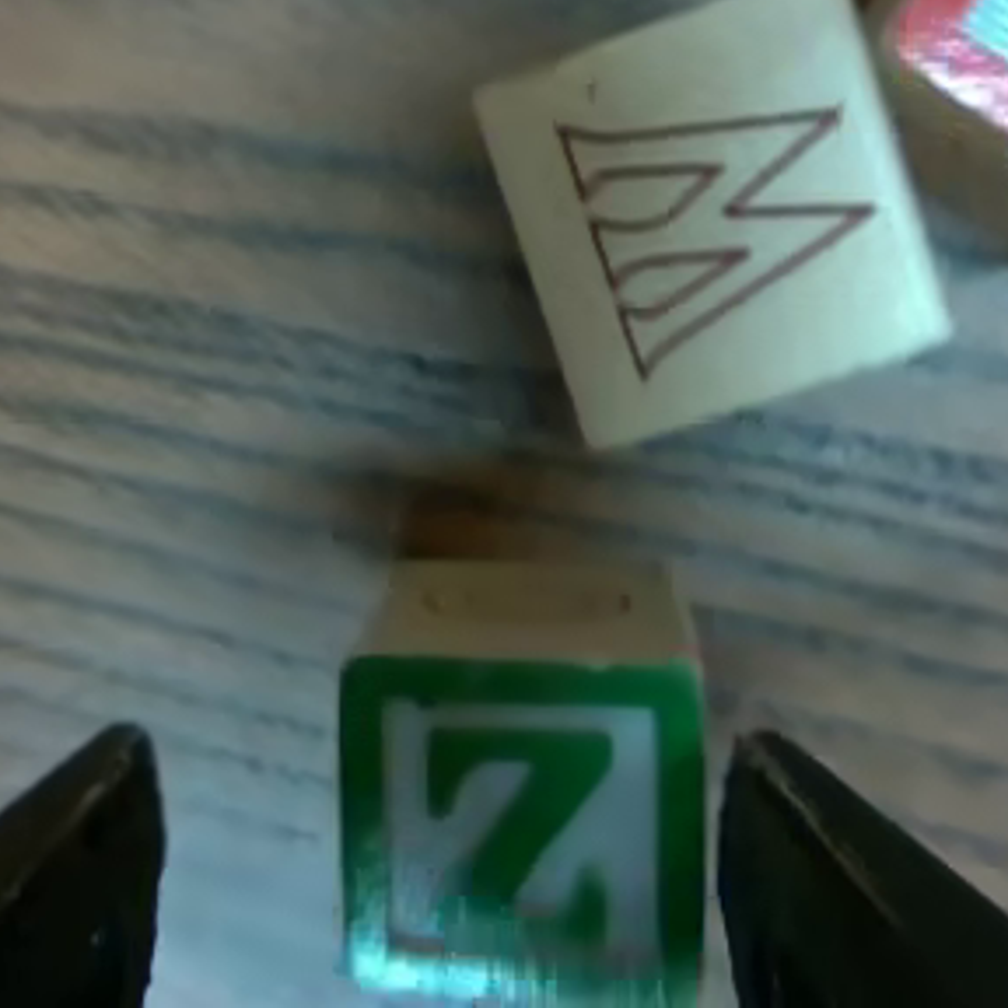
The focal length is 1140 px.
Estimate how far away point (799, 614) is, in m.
0.12
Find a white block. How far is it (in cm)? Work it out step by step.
Location: (715, 211)
Opposite edges: (652, 23), (779, 398)
Span in the image = √((779 − 652)² + (398 − 23)²) = 396 px
Actual span ≈ 3.0 cm
Distance = focal length × actual span / span in the image = 1140 × 3.0 / 396 = 8.6 cm
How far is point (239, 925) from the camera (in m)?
0.13
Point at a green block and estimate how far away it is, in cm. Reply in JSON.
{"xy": [519, 824], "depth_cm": 9.3}
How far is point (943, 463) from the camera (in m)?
0.12
